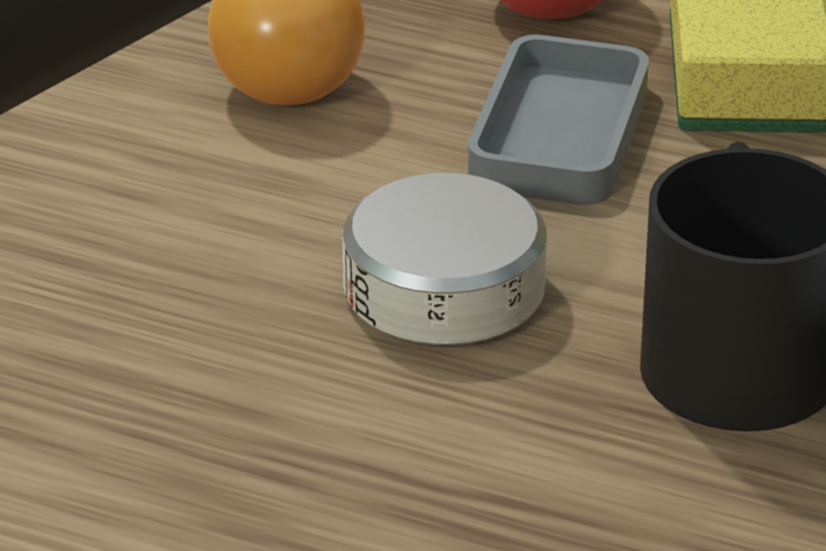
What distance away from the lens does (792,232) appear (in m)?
1.170

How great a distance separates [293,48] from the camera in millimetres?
1295

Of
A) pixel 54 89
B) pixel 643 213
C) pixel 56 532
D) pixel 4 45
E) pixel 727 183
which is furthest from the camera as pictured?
pixel 54 89

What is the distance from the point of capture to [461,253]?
1180 mm

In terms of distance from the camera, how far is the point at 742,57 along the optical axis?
129.7 centimetres

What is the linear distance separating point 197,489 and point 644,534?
0.568 feet

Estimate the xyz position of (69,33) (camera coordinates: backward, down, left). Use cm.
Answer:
(-61.4, -5.2, 7.3)

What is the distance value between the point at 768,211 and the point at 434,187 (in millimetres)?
145

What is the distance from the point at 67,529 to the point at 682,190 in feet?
0.918

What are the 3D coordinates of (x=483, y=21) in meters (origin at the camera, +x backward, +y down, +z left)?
(-1.400, -0.124, -0.034)

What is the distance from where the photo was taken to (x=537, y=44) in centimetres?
135.2

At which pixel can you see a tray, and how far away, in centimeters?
(560, 118), 132.2 centimeters

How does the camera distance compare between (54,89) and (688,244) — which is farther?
(54,89)

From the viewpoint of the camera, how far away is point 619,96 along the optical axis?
1337mm

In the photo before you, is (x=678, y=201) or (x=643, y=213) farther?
(x=643, y=213)

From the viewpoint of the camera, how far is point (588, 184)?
1264 mm

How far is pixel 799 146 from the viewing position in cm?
130.8

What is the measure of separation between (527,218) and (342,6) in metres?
0.165

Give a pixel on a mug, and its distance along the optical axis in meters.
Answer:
(732, 309), 1.107 meters
